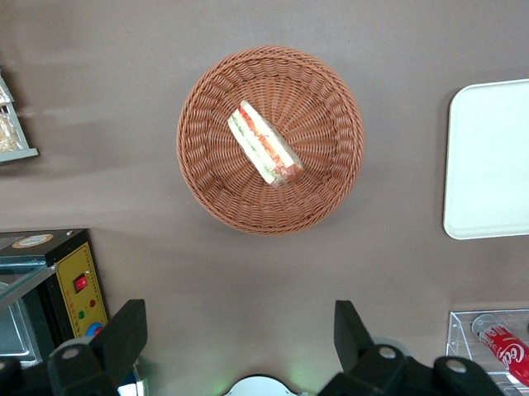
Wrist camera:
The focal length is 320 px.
the sandwich seen at (264, 143) vertical offset from gripper line, tool frame ... 0.09 metres up
side offset from the gripper to the sandwich seen at (264, 143) ... 0.01 metres to the right
lens-to-sandwich seen at (264, 143) distance ... 0.45 metres
